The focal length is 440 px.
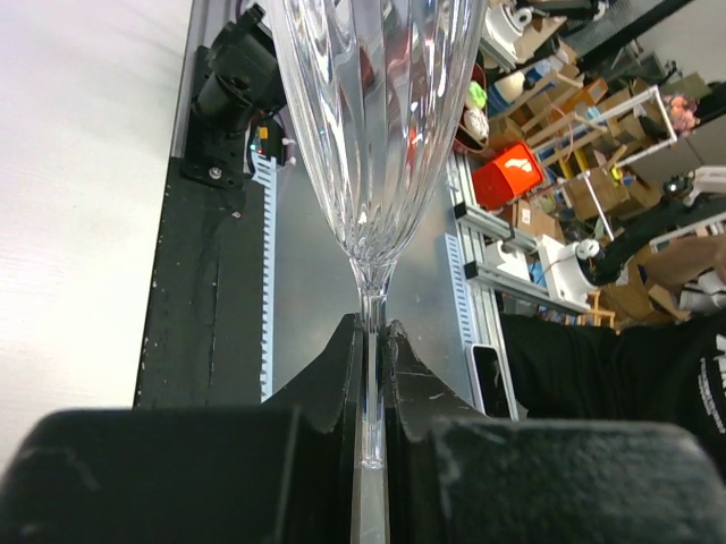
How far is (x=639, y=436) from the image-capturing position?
33 millimetres

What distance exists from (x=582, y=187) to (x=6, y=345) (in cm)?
301.3

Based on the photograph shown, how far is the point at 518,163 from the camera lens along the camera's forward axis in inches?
107.47

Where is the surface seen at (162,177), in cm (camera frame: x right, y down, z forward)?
(-21.5, -10.0, 46.0)

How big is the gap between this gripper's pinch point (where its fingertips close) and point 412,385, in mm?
61

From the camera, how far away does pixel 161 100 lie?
0.493 meters

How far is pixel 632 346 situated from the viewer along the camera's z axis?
0.962 metres

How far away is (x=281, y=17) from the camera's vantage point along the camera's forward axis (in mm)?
89

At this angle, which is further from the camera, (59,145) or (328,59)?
(59,145)

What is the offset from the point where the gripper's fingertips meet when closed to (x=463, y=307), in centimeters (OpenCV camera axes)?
(15.5, 3.8, 58.4)

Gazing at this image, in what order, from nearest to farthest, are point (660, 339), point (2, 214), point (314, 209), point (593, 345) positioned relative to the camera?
point (2, 214), point (314, 209), point (660, 339), point (593, 345)

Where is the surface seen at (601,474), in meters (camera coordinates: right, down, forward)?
(0.016, 0.014, 0.031)

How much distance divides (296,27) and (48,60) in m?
0.475

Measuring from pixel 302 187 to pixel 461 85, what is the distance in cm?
51.1

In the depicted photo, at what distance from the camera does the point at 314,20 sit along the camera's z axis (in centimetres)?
8.5

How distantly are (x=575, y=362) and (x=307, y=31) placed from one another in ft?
3.398

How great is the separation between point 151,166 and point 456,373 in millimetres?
486

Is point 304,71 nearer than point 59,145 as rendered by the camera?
Yes

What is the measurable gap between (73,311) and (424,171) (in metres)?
0.371

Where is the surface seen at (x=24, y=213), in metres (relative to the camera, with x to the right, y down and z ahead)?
(-0.286, -0.049, 0.364)

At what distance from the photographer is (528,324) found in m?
0.961

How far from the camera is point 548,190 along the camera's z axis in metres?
3.033

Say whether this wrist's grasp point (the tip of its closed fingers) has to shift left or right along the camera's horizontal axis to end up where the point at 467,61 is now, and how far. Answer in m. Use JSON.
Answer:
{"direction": "right", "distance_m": 0.021}

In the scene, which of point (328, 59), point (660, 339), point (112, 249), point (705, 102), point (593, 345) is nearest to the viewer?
point (328, 59)

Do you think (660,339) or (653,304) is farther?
(653,304)

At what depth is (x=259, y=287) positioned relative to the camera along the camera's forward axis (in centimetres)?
48.7

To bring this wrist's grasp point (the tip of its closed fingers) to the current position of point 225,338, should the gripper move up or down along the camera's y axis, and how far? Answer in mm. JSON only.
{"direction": "down", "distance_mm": 46}
